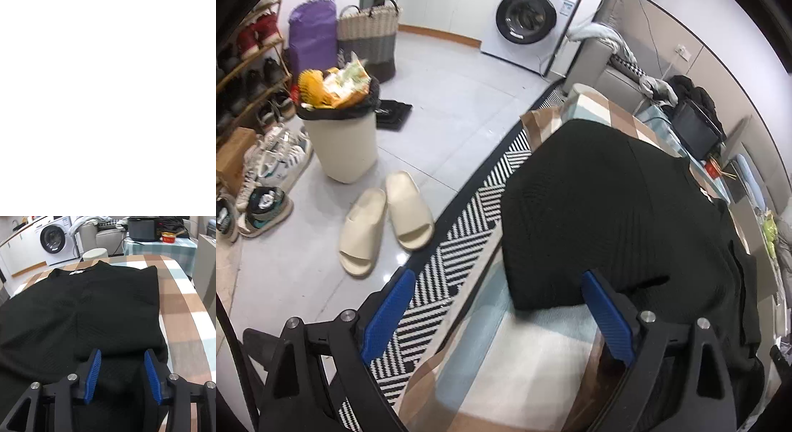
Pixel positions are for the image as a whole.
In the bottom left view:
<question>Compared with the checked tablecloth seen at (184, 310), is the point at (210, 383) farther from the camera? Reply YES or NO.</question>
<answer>NO.</answer>
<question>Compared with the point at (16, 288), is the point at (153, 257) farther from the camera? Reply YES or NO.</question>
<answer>NO.</answer>
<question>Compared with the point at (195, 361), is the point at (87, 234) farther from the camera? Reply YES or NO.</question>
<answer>YES.</answer>
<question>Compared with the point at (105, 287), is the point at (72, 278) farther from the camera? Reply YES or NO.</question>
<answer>YES.</answer>
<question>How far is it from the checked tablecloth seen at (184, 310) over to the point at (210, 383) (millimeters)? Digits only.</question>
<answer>234</answer>
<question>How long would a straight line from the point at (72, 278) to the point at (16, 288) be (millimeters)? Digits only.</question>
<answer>2264</answer>
